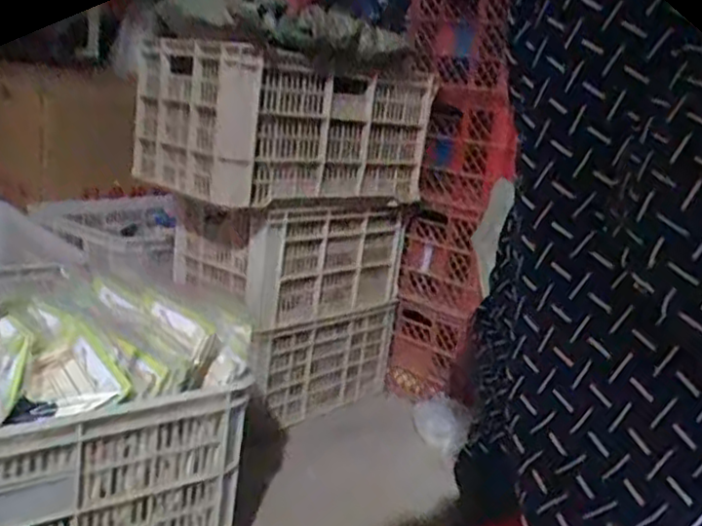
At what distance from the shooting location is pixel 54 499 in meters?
0.80

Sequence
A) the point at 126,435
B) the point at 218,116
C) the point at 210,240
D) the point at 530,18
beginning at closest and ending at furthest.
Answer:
the point at 530,18
the point at 126,435
the point at 218,116
the point at 210,240

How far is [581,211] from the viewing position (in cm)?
23.0

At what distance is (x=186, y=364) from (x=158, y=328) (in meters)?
0.07

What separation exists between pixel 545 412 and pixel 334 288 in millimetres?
1254

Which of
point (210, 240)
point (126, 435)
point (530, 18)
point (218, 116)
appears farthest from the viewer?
point (210, 240)

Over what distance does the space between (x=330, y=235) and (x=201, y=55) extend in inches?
15.95

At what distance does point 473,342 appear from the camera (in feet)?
5.01

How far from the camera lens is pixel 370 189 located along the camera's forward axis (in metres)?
1.45

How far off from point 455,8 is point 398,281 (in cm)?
58.3

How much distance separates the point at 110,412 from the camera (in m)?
0.81

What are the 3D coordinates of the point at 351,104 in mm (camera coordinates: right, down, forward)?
(1, -290, 1341)

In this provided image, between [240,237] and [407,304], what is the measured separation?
1.512 feet

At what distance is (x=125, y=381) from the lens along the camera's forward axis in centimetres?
83.3

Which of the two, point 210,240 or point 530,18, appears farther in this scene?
point 210,240

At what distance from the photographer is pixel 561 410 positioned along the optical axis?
0.22 m

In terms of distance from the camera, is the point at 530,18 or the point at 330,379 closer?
the point at 530,18

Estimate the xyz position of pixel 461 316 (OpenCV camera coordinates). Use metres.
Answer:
(0.239, 0.115, 1.581)

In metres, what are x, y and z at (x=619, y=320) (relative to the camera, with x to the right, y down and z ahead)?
(0.077, 0.017, 0.211)

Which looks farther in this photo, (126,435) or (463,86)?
(463,86)

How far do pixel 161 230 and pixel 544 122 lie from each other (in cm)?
174.3

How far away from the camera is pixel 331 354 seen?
1.51m

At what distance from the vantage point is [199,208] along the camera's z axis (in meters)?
1.36
